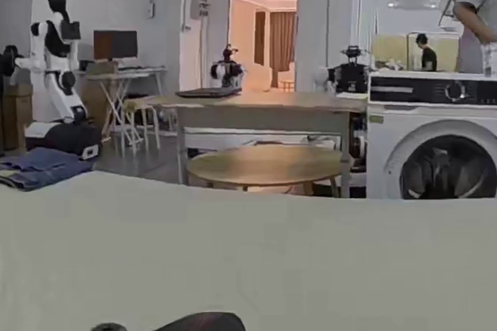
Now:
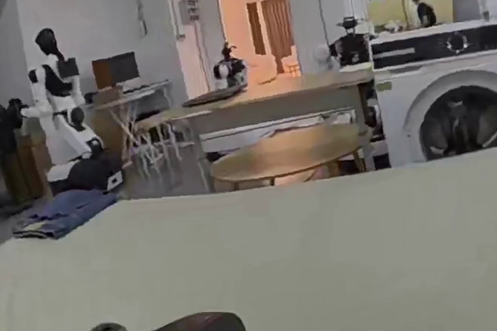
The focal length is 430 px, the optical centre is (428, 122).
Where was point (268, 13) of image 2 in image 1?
[274, 26]
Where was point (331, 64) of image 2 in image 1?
[327, 88]
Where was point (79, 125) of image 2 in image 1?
[68, 89]
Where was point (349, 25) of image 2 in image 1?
[352, 54]
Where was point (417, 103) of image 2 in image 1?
[404, 143]
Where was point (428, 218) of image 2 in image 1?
[398, 253]
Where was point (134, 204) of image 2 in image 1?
[109, 177]
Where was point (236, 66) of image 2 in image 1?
[233, 69]
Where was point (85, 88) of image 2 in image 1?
[82, 55]
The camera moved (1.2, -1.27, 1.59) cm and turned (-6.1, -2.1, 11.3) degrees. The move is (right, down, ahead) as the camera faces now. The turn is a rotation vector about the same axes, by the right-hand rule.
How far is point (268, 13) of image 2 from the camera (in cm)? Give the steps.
Same point in image 1: (274, 26)
Lens distortion: too large to triangulate
Depth by eye ≈ 624.9 cm
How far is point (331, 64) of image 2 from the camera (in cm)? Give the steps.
Same point in image 1: (327, 88)
Lens distortion: small
Without the rotation = (327, 88) rotated by (6.1, 2.1, -11.3) degrees = (333, 61)
Parallax in y = 61 - 64 = -3 px, too small to triangulate
Depth by eye ≈ 284.7 cm
